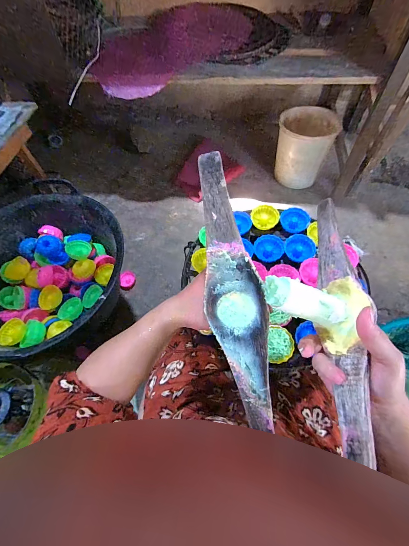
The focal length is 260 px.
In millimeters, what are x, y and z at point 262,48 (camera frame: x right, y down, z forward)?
(186, -720, 845)

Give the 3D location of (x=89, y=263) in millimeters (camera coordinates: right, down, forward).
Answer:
(-301, -24, 689)

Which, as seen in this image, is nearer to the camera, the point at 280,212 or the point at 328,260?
the point at 328,260

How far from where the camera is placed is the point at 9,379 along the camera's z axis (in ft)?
1.901

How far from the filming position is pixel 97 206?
0.675 m

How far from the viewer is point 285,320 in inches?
18.21

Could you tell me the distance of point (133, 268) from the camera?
39.75 inches

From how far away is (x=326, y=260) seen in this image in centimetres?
32.5

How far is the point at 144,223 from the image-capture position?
113.1 cm

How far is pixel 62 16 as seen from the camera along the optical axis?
0.795m

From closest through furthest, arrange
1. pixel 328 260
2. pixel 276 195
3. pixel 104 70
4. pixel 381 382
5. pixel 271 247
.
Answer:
1. pixel 381 382
2. pixel 328 260
3. pixel 271 247
4. pixel 104 70
5. pixel 276 195

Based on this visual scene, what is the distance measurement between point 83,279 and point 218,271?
536 millimetres

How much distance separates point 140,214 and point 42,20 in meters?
0.649

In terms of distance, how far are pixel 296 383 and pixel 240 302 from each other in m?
0.428

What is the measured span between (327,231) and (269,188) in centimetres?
99.1

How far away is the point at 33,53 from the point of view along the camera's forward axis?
823mm

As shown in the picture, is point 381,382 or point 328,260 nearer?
point 381,382

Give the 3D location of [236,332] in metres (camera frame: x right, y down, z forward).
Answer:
(0.033, 0.061, 0.273)

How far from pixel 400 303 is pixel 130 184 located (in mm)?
1205

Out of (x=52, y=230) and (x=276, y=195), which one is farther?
(x=276, y=195)

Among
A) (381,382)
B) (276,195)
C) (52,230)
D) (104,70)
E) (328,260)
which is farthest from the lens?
(276,195)

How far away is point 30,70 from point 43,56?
0.060 m

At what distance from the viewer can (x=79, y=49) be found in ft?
2.863
